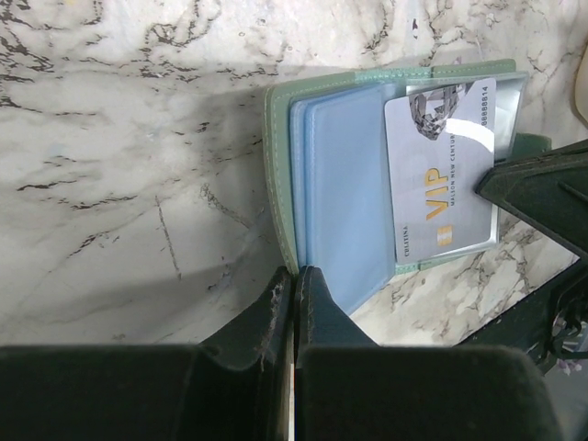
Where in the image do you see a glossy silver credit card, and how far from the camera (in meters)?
(440, 175), 0.182 meters

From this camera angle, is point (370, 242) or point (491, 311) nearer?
point (370, 242)

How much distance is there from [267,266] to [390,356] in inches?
5.27

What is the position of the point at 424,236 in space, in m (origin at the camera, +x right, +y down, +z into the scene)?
(0.064, 0.008, 0.192)

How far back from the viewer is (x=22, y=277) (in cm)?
11.7

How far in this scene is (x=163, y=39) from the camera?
120mm

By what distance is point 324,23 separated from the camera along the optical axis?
0.15m

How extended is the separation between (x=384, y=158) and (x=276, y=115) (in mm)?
60

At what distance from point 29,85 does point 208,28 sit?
5.2cm

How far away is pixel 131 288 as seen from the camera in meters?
0.14

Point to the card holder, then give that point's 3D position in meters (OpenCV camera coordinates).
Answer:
(339, 193), at (0.017, -0.010, 0.149)

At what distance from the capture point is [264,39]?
138mm

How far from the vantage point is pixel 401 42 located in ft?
0.57

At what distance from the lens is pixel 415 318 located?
0.24m

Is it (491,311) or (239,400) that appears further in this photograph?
(491,311)

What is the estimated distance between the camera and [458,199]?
0.19m

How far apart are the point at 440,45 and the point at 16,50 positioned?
0.555 feet

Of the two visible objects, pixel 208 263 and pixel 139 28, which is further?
pixel 208 263

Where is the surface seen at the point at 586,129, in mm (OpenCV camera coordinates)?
(247, -77, 318)
